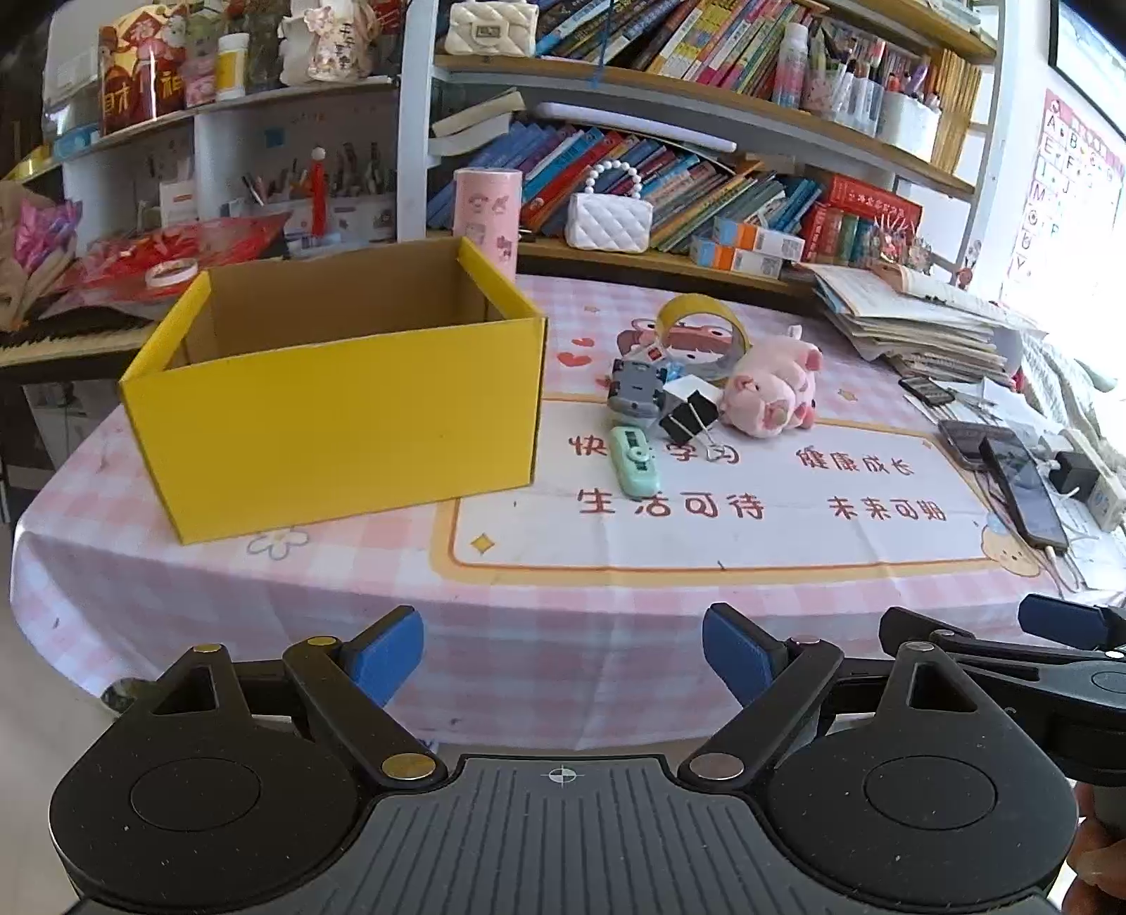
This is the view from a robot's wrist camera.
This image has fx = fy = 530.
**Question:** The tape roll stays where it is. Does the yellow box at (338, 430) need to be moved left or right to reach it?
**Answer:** right

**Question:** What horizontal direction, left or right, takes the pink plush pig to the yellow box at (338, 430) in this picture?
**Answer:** left

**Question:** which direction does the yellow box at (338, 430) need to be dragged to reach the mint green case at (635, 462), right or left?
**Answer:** right

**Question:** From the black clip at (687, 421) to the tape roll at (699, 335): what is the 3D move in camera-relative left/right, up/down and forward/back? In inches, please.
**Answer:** 2.8 to the right, then 5.3 up, then 8.5 forward

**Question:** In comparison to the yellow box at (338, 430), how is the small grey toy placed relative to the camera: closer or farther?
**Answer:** farther

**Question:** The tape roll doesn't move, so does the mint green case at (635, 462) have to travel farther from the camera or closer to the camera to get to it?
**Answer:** farther

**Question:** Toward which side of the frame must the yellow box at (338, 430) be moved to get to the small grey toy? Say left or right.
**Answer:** right

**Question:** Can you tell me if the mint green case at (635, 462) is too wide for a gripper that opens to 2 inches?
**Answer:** no

